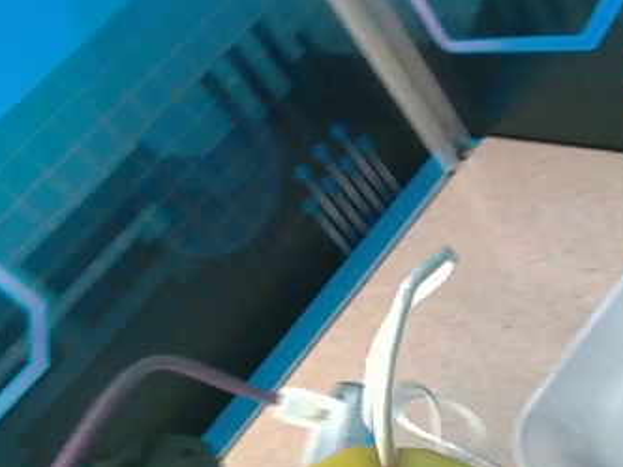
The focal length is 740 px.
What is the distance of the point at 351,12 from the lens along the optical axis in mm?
890

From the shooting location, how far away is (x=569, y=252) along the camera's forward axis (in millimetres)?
732

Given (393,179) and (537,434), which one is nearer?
(537,434)

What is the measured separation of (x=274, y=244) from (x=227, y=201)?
0.281 feet

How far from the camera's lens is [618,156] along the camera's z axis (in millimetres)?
784

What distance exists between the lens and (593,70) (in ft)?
2.381

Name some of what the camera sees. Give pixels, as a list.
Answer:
- white cable (387, 359)

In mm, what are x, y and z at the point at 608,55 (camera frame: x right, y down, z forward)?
(293, -176, 695)

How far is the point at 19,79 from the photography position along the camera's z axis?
72.2cm

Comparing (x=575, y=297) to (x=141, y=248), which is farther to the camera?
(x=141, y=248)

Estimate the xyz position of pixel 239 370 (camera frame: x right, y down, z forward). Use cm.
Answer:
(-8.6, 16.7, 91.3)

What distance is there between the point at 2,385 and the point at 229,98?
38.0 centimetres

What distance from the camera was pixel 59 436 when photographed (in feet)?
2.642

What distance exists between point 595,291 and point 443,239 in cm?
22.3

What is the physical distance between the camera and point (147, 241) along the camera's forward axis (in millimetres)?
819

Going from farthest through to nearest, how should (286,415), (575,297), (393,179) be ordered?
(393,179) > (575,297) > (286,415)

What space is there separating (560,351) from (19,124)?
553 mm

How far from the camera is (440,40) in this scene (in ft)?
2.862
